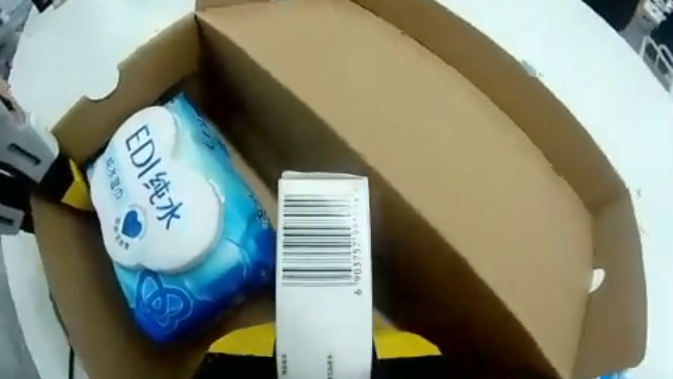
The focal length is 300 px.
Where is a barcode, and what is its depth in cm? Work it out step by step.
Pixel: (315, 223)
Opposite edges: (316, 195), (316, 285)
Size in pixels = 285 - 195 = 90 px
True size ≈ 2.7 cm
Depth = focal length × true size / size in pixels = 300 × 2.7 / 90 = 9.0 cm
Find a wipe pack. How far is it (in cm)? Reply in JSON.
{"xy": [188, 231], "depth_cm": 13.0}
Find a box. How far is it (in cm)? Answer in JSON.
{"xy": [353, 76], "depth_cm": 14.1}
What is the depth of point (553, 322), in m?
0.086
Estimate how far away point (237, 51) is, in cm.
13.8
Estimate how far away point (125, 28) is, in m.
0.309
